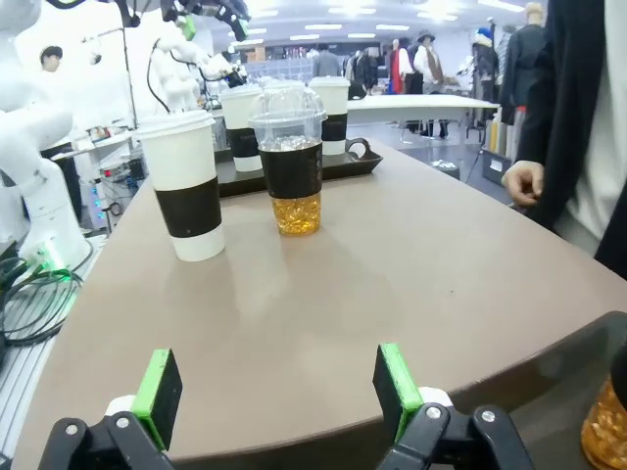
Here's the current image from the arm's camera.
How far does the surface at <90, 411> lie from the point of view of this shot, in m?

about 0.208m

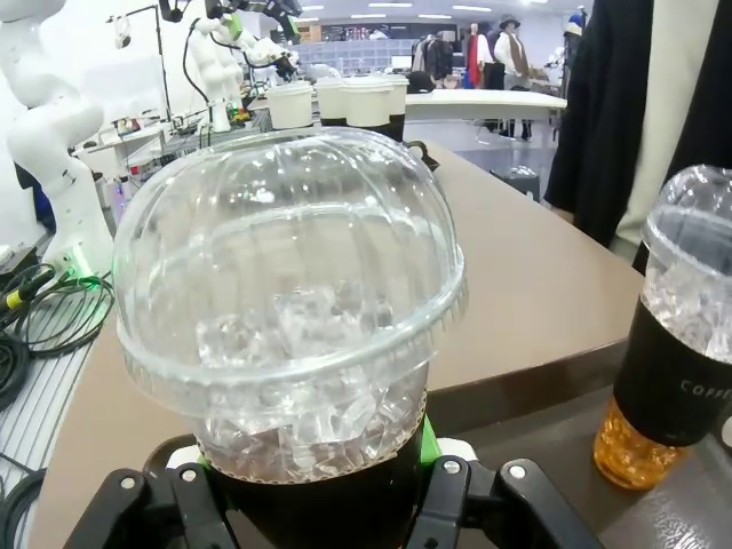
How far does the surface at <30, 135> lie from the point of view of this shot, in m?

about 0.541m

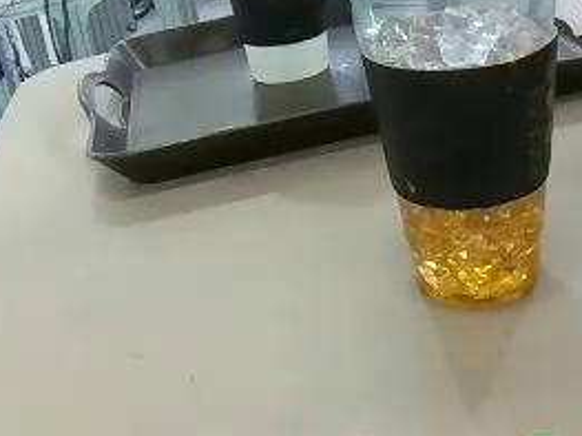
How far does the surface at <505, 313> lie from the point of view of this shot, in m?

about 0.323m

